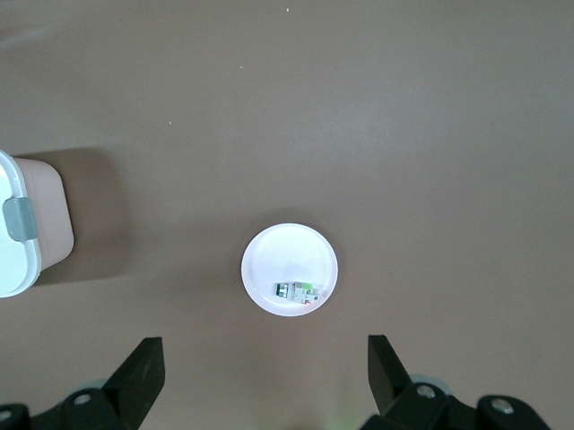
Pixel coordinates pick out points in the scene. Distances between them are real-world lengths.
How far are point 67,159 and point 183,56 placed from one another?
0.972ft

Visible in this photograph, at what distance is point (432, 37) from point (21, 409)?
0.720 metres

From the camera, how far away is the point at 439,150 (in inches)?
25.31

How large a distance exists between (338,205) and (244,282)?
0.233 metres

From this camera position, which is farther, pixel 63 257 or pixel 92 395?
pixel 63 257

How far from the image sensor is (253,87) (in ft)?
2.078

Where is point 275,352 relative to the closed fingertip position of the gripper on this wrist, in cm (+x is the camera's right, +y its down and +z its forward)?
(-1.6, 21.9, 54.3)

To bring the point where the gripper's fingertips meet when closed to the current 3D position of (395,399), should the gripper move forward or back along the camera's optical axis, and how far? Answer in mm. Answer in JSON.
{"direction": "back", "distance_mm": 50}

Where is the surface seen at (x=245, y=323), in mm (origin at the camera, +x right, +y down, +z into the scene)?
(-88, 217, 699)

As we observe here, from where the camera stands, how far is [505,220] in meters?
0.659

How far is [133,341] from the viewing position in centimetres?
71.0

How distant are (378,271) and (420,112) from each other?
0.310 m

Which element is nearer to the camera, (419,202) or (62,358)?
(419,202)

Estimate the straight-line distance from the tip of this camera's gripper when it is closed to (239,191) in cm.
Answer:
51.6

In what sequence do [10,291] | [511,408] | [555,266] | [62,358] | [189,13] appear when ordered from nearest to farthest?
[511,408] < [10,291] < [189,13] < [555,266] < [62,358]

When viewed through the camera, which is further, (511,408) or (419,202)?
(419,202)

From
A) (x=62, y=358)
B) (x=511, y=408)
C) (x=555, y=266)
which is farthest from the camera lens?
(x=62, y=358)

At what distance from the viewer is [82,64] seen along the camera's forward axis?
633 millimetres

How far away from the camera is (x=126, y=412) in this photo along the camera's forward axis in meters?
0.116

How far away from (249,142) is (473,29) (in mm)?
448

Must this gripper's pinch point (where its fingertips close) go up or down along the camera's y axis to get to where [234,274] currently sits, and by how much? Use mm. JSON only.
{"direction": "down", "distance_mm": 55}

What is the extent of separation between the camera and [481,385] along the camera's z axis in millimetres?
709

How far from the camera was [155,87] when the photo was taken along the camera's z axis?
636 millimetres

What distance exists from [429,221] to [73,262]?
70.5 centimetres

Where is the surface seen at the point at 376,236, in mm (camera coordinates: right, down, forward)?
(168, 38, 669)

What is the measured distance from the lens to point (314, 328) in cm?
69.8

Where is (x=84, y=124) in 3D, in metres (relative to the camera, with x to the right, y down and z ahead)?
(-0.385, -0.174, 0.648)
